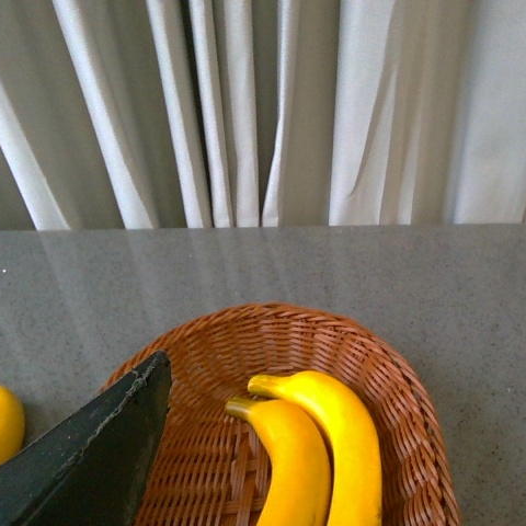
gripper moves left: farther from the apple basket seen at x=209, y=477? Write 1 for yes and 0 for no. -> 0
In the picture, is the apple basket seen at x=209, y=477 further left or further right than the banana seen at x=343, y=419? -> left
